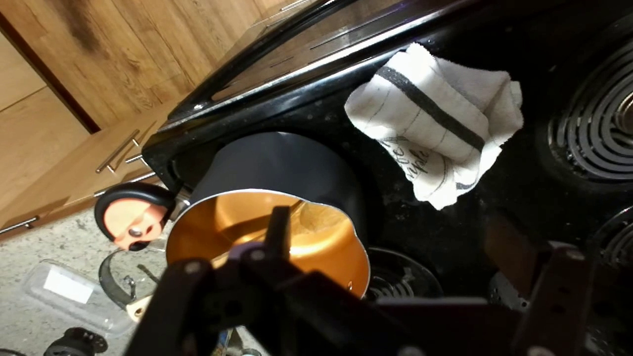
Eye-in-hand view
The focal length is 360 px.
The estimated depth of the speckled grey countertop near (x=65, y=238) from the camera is 64 centimetres.
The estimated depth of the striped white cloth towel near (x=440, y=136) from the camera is 37 centimetres.
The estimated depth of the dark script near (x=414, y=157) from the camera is 41 centimetres.
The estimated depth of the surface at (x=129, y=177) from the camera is 69 centimetres.
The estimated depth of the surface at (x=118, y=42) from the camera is 135 centimetres.
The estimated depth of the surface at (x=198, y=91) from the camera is 53 centimetres.
